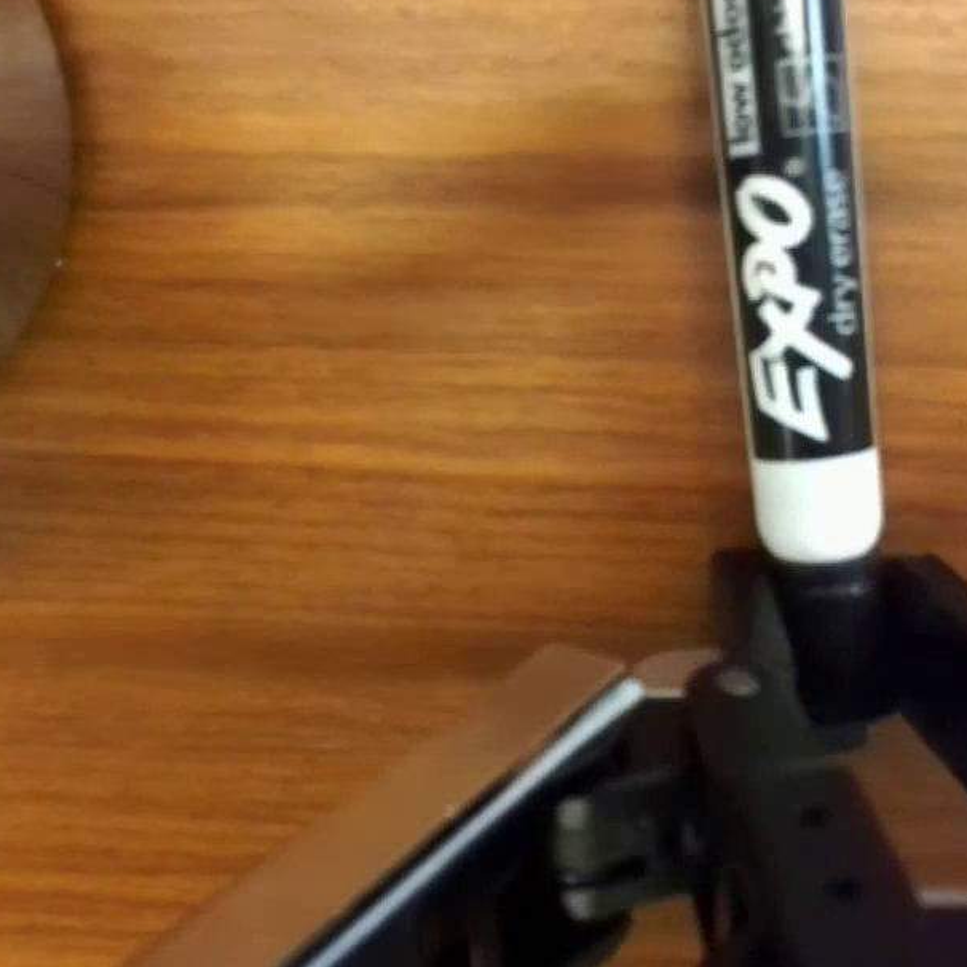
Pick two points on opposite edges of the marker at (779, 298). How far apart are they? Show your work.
Real size ≈ 1.7 cm
Edges: (733, 302), (865, 292)
Size in the image = sqrt((865 - 733)^2 + (302 - 292)^2) = 132 px
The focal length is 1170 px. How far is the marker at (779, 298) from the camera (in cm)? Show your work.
Distance = focal length * real size / size in the image = 1170 * 1.7 / 132 = 15.1 cm
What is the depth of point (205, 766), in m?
0.19
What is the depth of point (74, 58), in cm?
17.0
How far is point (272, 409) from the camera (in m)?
0.18
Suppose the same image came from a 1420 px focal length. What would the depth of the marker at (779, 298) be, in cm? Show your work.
Distance = focal length * real size / size in the image = 1420 * 1.7 / 132 = 18.3 cm
